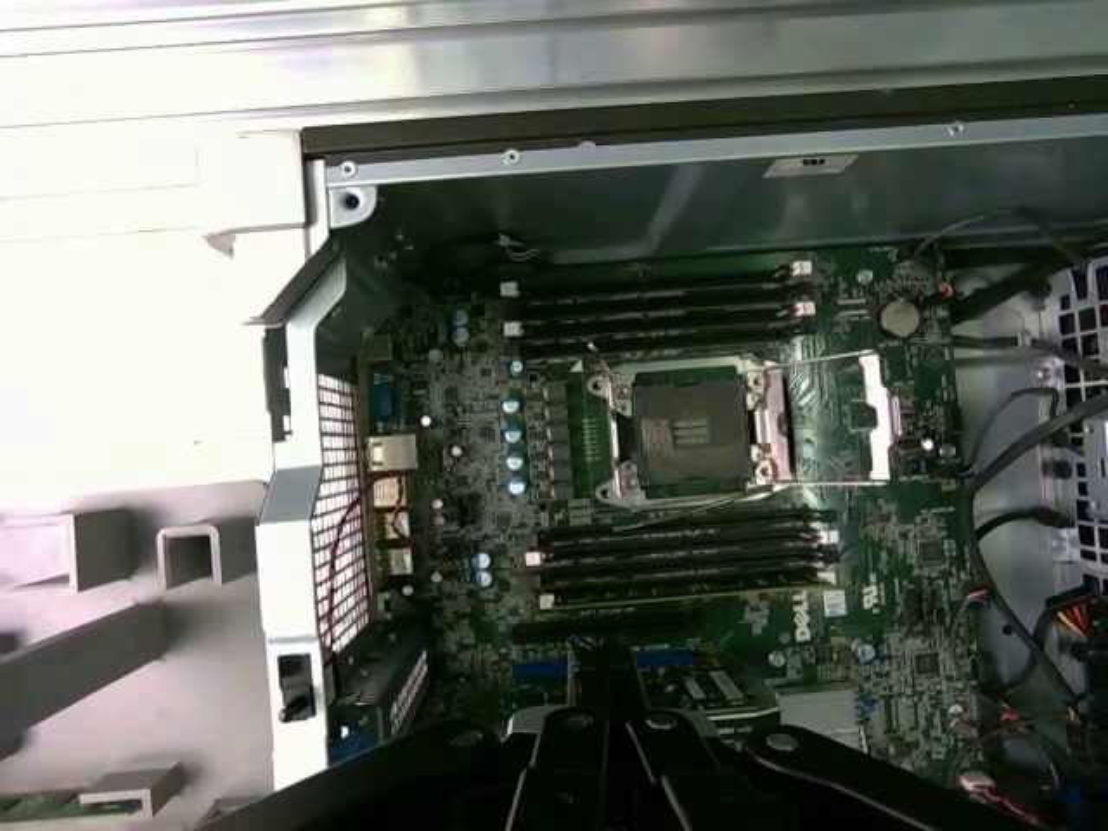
(1) Before I do anything, I need to know how wide the chip located at (x=689, y=425) is.
a. 5.8 centimetres
b. 17.2 centimetres
c. 10.0 centimetres
Solution: a
(2) Work out how far the chip located at (x=689, y=425) is from the camera's viewpoint.
a. 35.4 centimetres
b. 53.2 centimetres
c. 80.0 centimetres
d. 23.6 centimetres
Solution: a
